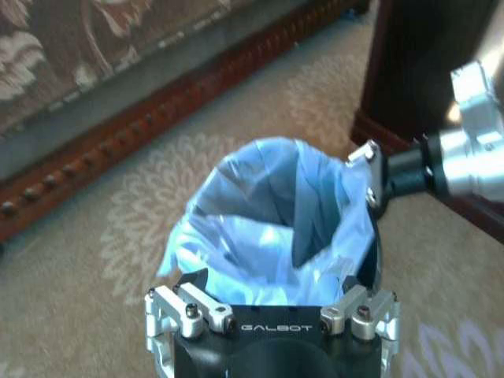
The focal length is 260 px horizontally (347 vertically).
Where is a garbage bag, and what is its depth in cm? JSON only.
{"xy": [282, 194], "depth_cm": 37.4}
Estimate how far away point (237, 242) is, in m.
0.30
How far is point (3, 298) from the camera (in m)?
0.56
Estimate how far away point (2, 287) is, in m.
0.57
